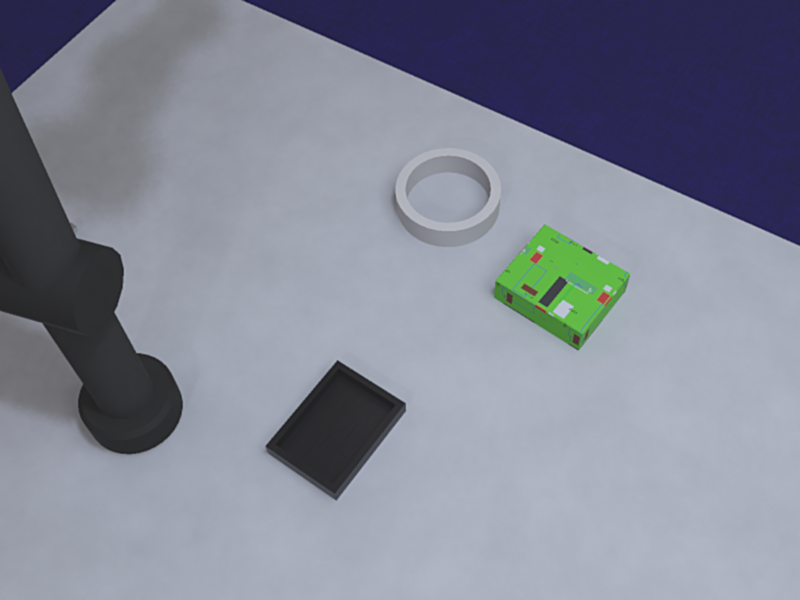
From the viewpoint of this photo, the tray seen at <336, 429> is 77.4 cm away.
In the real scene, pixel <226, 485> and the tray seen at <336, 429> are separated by 9.5 cm, point to point.
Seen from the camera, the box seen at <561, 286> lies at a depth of 80.7 cm.
